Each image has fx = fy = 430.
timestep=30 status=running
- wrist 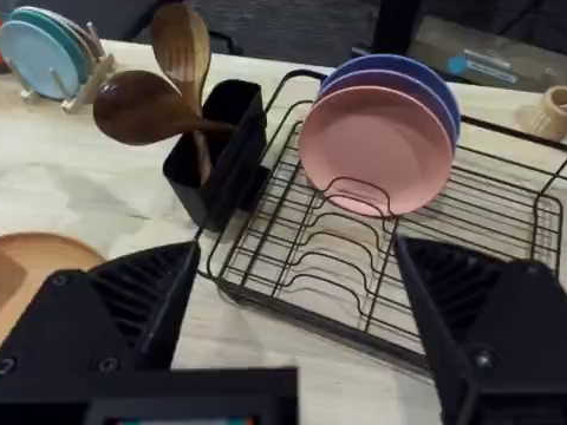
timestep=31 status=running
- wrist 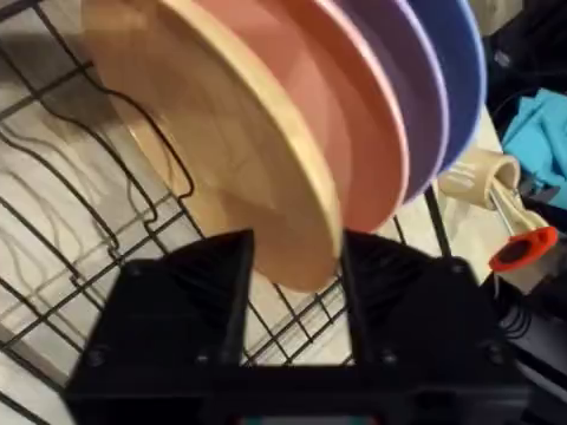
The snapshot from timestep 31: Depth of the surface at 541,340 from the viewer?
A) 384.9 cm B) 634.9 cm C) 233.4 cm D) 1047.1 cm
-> C)
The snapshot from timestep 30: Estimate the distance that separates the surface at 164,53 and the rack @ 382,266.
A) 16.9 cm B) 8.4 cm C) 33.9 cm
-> C)
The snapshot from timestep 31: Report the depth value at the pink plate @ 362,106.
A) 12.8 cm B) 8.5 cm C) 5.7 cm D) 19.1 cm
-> D)
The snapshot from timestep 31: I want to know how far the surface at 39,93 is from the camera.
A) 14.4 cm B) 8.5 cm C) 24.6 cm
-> C)
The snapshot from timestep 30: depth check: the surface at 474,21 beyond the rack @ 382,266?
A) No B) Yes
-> B)
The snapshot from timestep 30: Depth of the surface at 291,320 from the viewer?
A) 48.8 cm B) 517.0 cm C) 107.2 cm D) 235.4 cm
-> A)
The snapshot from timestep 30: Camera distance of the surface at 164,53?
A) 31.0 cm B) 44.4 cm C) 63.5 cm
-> B)
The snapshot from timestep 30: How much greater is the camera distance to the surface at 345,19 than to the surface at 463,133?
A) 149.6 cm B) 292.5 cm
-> A)
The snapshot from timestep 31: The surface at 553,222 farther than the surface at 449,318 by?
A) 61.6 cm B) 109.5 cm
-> B)
